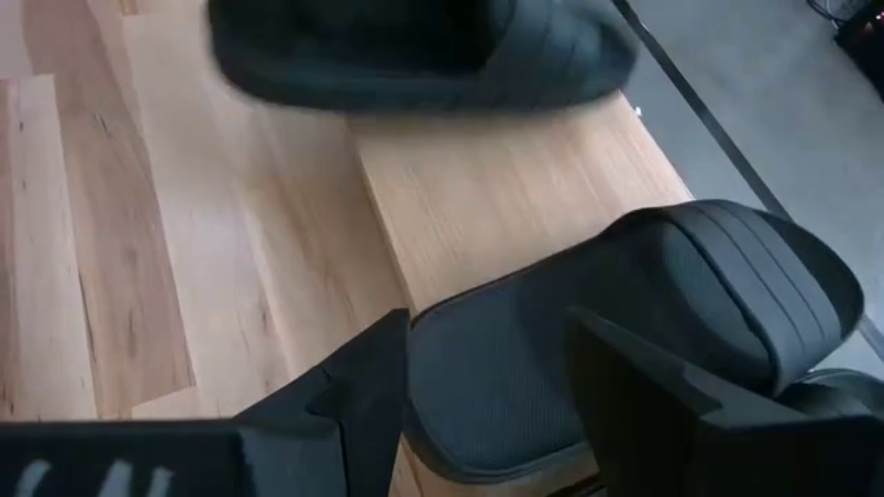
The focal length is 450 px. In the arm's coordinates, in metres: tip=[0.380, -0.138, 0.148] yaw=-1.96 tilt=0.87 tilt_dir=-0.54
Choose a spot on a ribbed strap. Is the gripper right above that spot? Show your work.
Ribbed strap: at (788, 308)
Spot straight below the gripper: (445, 386)
Offset right in the image ≈ 0.149 m
Offset up in the image ≈ 0.034 m
Image right, in the arm's axes = (cos(yaw), sin(yaw)) = (cos(-1.96), sin(-1.96)) = (-0.379, -0.925)
Image up, in the arm's axes = (-sin(yaw), cos(yaw)) = (0.925, -0.379)
Move = offset right × image right + offset up × image up = 0.149 × (-0.379, -0.925) + 0.034 × (0.925, -0.379) = (-0.025, -0.151) m
New position = tip + move = (0.380, -0.138) + (-0.025, -0.151) = (0.355, -0.289) m
Distance to move = √((-0.025)² + (-0.151)²) = 0.153 m
Lined up (within 0.02 m)? 0.153 ≥ 0.02, so no
